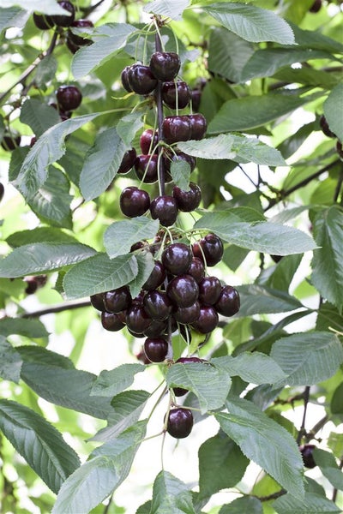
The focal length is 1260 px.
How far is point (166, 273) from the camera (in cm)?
93.9
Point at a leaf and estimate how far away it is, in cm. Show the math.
Position in the image: (256, 234)
Opposite edges: (197, 221), (315, 247)
Size in pixels = sqrt((315 - 197)**2 + (247 - 221)**2) = 121 px
Physical size ~ 9.0 cm
Distance = focal length * physical size / size in pixels = 1260 * 9.0 / 121 = 93.7 cm
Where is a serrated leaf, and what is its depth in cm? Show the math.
Position in the image: (263, 439)
Opposite edges: (226, 401), (303, 496)
Size in pixels = sqrt((303 - 226)**2 + (496 - 401)**2) = 122 px
Physical size ~ 9.2 cm
Distance = focal length * physical size / size in pixels = 1260 * 9.2 / 122 = 95.0 cm
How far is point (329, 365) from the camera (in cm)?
114.3
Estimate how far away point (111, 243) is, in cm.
88.8
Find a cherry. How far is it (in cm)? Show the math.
Position in the image: (177, 258)
Opposite edges: (173, 274), (181, 242)
Size in pixels = sqrt((181 - 173)**2 + (274 - 242)**2) = 33 px
Physical size ~ 2.4 cm
Distance = focal length * physical size / size in pixels = 1260 * 2.4 / 33 = 91.6 cm
